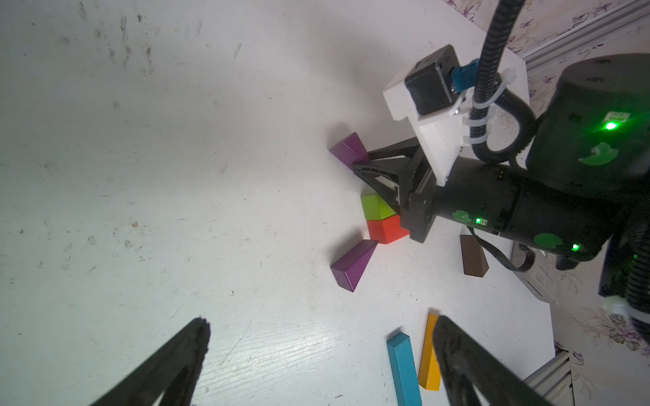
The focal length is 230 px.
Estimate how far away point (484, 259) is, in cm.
37.5
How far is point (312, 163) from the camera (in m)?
0.27
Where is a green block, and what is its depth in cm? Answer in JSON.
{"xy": [377, 210], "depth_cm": 27.7}
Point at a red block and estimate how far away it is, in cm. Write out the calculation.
Location: (387, 231)
Endpoints: (385, 218), (391, 242)
Apparent size = sqrt((391 - 385)**2 + (242 - 218)**2) = 25 px
True size ~ 2.8 cm
Depth = focal length * true size / apparent size = 230 * 2.8 / 25 = 25.8 cm
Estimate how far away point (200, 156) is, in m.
0.21
